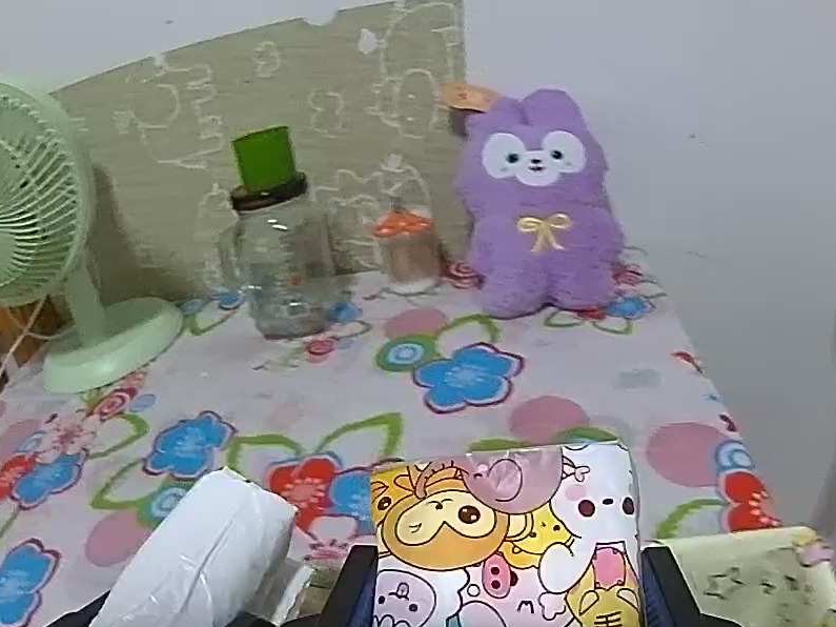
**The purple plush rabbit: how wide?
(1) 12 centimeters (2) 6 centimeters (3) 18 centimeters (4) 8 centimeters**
(1) 12 centimeters

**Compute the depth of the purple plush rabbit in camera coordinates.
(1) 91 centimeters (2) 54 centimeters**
(2) 54 centimeters

